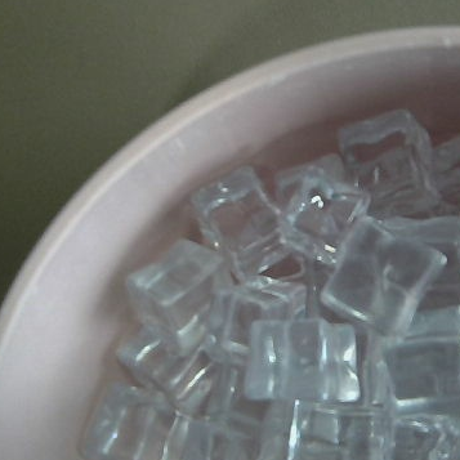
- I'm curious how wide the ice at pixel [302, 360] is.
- 2.0 cm
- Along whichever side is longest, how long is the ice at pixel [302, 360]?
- 2.8 cm
